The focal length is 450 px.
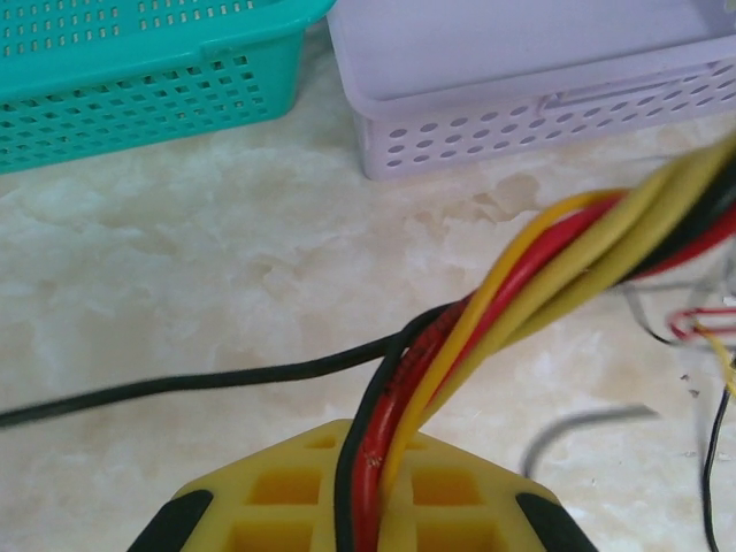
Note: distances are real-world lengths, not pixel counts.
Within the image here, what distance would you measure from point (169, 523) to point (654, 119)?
0.309m

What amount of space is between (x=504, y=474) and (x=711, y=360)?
0.230m

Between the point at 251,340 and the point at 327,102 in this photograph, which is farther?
the point at 327,102

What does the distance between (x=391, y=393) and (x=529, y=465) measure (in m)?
0.191

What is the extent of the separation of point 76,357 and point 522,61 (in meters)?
0.316

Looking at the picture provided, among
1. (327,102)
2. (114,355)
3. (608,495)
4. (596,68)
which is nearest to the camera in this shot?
(596,68)

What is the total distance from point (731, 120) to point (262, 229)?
29.0 centimetres

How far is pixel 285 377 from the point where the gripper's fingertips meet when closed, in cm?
14.8

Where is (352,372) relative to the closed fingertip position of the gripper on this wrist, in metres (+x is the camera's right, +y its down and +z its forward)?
(-0.005, 0.014, 0.142)

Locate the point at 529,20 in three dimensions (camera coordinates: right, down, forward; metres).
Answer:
(0.111, -0.170, 0.292)

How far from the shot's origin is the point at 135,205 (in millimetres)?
265

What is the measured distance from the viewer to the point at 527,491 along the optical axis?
6.4 centimetres

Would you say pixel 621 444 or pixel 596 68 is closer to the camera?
pixel 596 68

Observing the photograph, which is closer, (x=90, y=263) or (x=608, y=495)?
(x=608, y=495)

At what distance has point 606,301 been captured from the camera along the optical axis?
0.798 ft

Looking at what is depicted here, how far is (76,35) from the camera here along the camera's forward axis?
0.295 metres

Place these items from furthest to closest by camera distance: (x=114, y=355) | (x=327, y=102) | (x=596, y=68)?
(x=327, y=102)
(x=114, y=355)
(x=596, y=68)

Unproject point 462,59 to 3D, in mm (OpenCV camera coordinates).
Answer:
(65, -140, 285)

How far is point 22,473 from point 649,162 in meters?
0.382

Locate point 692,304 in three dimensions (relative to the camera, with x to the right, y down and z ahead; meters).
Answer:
(0.180, 0.013, 0.242)

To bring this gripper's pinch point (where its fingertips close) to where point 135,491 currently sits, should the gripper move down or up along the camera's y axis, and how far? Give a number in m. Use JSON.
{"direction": "down", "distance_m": 0.071}

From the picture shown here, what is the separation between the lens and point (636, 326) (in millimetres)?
239

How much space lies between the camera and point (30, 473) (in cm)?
22.6

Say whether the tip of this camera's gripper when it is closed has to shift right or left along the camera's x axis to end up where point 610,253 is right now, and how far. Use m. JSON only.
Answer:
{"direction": "right", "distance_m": 0.030}

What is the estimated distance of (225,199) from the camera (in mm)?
265

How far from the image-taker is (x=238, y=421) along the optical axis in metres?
0.231

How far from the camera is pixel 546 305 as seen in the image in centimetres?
6.0
